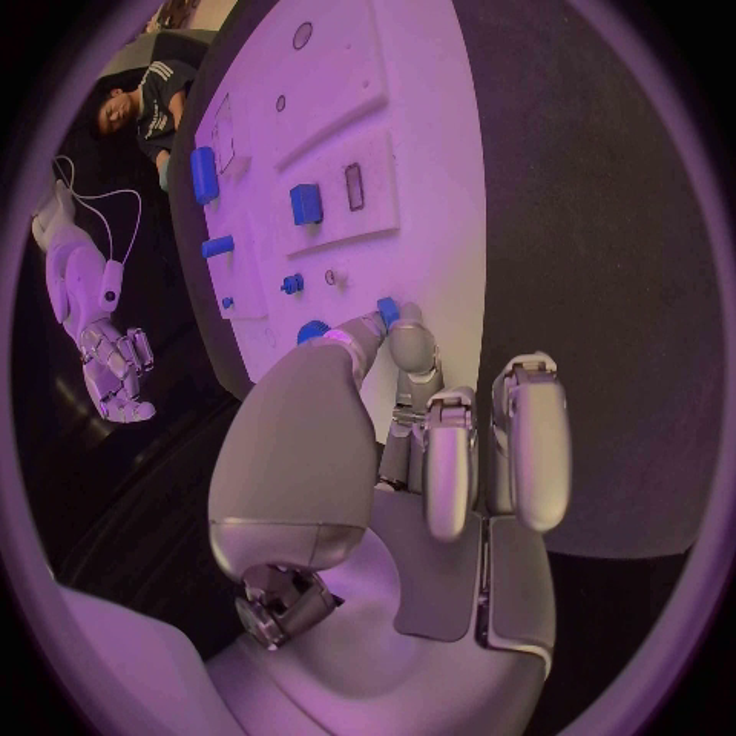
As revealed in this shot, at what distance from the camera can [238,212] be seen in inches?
7.81

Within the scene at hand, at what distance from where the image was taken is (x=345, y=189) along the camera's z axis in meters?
0.123

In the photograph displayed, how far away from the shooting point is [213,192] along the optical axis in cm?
19.2

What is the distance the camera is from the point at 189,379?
808 millimetres

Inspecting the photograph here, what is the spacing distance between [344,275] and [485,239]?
0.107m

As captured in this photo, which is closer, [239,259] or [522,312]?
[522,312]

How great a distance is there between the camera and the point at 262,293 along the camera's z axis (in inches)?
9.15

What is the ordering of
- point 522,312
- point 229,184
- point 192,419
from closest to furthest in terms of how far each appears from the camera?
point 522,312 → point 229,184 → point 192,419

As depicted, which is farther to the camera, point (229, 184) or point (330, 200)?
point (229, 184)

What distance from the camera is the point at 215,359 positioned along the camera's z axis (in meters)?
0.509

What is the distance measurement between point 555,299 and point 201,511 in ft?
2.874

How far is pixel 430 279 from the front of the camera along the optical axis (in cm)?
13.0

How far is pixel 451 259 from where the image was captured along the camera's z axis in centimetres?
11.8

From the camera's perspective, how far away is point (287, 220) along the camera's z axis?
160 mm

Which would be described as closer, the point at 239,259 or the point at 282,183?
the point at 282,183

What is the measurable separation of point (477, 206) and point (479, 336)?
0.216ft

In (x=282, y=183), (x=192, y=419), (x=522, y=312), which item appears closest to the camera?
(x=522, y=312)

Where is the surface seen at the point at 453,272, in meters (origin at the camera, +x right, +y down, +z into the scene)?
(0.050, -0.048, 0.121)

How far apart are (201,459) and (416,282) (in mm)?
933

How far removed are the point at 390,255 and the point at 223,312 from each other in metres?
0.313

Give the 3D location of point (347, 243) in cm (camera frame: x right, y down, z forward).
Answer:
(-1.9, -7.7, 14.9)

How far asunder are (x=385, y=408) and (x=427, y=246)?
121 mm

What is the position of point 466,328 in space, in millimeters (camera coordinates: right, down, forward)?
(63, -21, 130)
